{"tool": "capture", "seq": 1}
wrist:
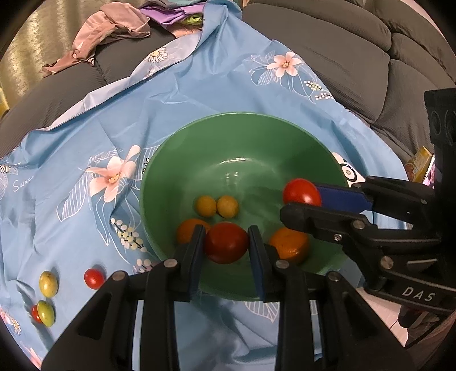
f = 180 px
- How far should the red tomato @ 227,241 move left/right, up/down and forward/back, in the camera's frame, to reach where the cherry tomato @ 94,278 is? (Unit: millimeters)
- 161 millimeters left, 78 millimeters down, 38 millimeters forward
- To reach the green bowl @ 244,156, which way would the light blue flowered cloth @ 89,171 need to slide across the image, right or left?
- right
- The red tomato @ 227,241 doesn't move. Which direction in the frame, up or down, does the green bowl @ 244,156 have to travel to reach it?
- down
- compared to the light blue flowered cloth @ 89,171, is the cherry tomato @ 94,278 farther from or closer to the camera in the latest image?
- closer
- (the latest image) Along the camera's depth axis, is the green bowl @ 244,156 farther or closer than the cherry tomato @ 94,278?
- farther
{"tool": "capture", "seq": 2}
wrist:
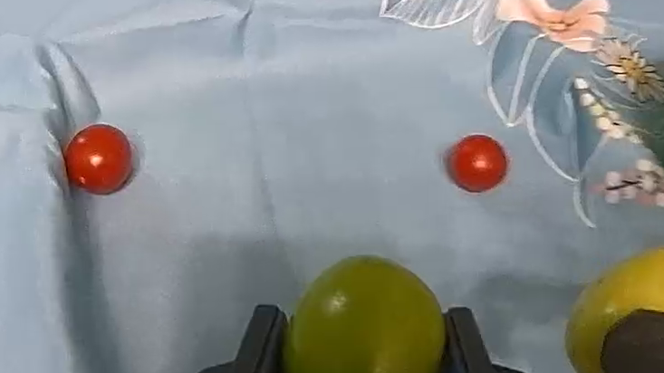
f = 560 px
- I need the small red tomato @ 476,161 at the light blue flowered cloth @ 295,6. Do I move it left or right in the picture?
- left
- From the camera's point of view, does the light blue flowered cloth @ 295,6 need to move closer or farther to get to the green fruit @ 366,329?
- closer
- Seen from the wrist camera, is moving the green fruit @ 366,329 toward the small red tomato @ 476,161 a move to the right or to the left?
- right
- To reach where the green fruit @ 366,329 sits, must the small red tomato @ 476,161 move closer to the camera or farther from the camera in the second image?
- closer
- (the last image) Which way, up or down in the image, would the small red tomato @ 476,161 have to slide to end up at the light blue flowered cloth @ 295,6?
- up
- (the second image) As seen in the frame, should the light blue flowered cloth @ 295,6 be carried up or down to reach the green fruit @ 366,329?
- down
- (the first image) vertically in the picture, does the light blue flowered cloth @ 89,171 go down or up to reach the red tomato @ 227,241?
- down
